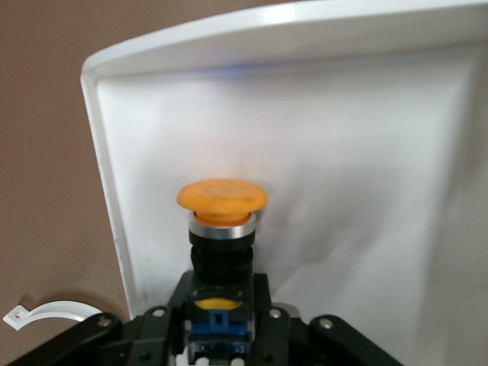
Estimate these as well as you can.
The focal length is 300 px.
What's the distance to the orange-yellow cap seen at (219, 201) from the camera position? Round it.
~0.13m.
